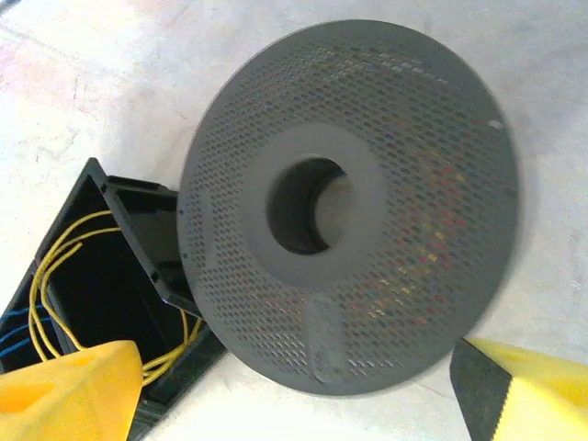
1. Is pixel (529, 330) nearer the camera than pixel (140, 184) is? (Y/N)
Y
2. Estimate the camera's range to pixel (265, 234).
about 8.2 in
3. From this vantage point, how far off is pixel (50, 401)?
about 2.5 in
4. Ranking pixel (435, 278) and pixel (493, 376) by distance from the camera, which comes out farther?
pixel (435, 278)
